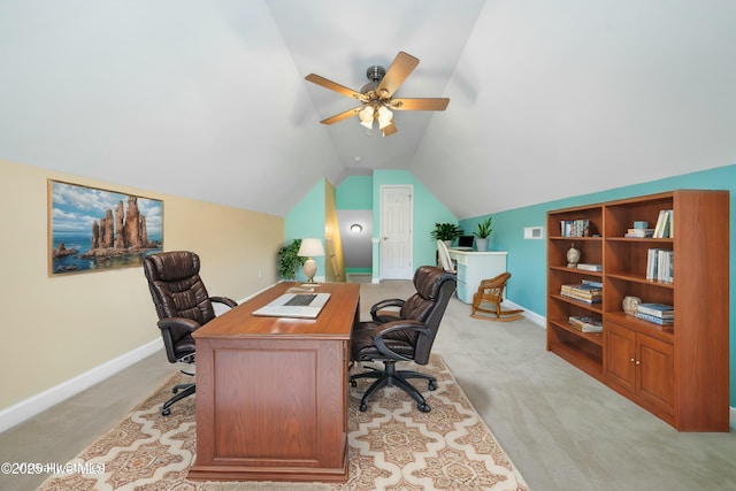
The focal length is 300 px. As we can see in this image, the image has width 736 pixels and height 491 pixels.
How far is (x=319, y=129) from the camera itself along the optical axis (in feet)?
15.1

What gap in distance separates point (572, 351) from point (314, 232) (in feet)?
16.5

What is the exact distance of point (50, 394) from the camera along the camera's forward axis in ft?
6.66

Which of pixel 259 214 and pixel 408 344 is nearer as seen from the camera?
pixel 408 344

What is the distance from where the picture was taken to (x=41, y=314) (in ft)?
6.64

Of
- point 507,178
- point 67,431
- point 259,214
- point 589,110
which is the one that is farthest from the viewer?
point 259,214

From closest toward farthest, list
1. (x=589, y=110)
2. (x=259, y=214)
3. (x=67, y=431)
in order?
(x=67, y=431) < (x=589, y=110) < (x=259, y=214)

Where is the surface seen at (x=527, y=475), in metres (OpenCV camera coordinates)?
(0.79, 1.15, 1.49)

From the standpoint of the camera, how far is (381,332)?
1.87 m

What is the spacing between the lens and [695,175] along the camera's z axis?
2.10 meters

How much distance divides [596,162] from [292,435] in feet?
10.6

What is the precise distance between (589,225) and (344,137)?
12.7 ft

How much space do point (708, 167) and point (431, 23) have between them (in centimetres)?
222

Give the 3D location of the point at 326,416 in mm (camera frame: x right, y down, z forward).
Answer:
(-199, 812, 1415)

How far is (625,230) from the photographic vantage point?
2.49 m

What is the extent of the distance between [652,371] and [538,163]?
2.21 meters

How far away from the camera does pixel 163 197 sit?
10.3ft

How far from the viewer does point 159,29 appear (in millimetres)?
1842

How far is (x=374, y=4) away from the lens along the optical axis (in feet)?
7.34

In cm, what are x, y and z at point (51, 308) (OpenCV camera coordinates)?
(-221, 44, 209)

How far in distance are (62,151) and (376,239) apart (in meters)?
5.64

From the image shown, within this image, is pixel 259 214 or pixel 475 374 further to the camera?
pixel 259 214

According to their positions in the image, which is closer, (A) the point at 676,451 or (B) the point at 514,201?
(A) the point at 676,451
